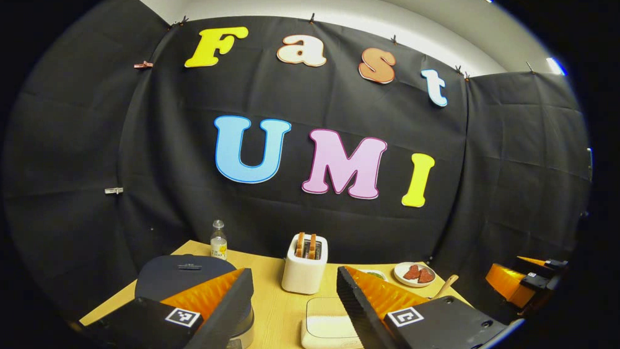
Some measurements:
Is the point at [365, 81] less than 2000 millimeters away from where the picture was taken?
yes
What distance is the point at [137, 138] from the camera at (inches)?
27.0 inches.
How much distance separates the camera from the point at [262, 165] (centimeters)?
Somewhere near 79.6 centimeters.
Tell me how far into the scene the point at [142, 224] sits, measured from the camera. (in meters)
Its depth is about 0.698 meters.
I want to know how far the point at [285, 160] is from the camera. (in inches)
Approximately 31.7 inches.
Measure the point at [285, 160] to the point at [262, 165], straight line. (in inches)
About 3.8 inches, straight-line.
